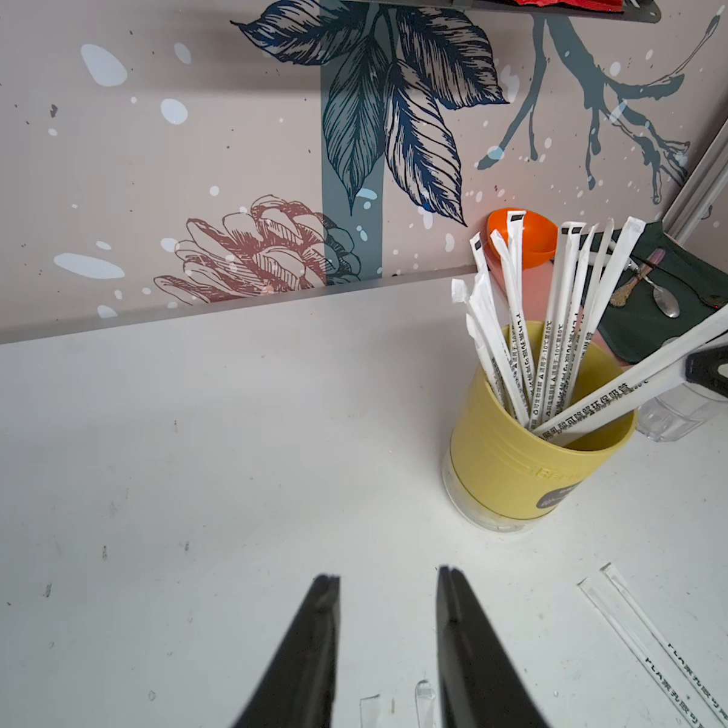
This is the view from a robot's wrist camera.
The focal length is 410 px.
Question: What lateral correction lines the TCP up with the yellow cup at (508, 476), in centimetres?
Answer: Maybe 8.9 cm right.

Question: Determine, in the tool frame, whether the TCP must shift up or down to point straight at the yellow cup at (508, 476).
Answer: Go down.

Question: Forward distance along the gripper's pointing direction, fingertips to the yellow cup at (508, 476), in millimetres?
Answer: 173 mm along the approach axis.

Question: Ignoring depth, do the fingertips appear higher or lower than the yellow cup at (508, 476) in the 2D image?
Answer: In the 2D image, the fingertips appear lower than the yellow cup at (508, 476).

